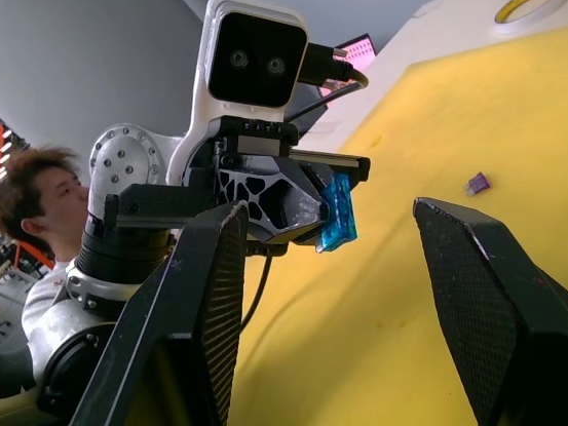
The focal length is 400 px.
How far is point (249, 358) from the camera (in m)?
0.355
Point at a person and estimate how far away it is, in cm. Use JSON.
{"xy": [29, 201], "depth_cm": 83.7}
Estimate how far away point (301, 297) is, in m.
0.370
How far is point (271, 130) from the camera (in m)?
0.187
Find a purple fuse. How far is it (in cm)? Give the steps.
Pixel: (478, 184)
Edge pixels: (465, 190), (487, 179)
Size in the image = √((487 − 465)² + (190 − 179)²) = 25 px
True size ≈ 1.9 cm
Depth = focal length × true size / size in the image = 400 × 1.9 / 25 = 30.4 cm
